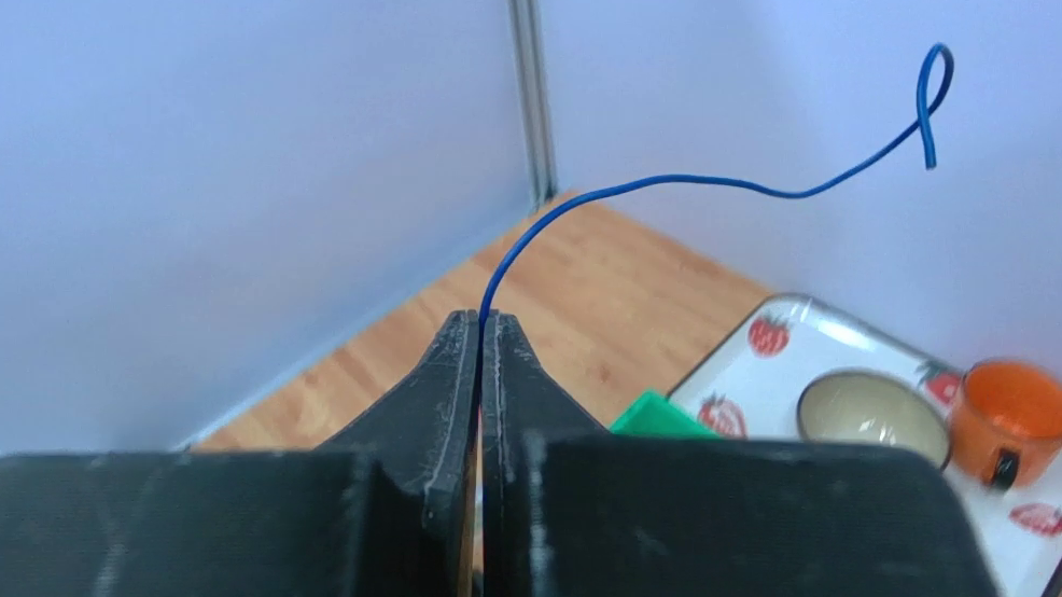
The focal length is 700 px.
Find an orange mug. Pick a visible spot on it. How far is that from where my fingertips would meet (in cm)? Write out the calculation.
Where the fingertips would meet: at (475, 330), depth ≈ 14.9 cm
Orange mug: at (1016, 413), depth ≈ 62.7 cm
Forward = object depth - fingertip depth = 62.7 - 14.9 = 47.8 cm
Right of the fingertips ≈ 49.2 cm
Down from the fingertips ≈ 13.1 cm
Straight-line distance = √(forward² + right² + down²) = √(47.8² + 49.2² + 13.1²) = 69.8 cm
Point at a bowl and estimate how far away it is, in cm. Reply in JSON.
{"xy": [857, 407], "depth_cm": 69.3}
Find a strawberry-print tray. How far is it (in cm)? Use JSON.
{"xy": [800, 341], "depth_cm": 80.8}
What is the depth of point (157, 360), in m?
0.823
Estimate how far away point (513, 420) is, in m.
0.087
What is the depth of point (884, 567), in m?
0.031
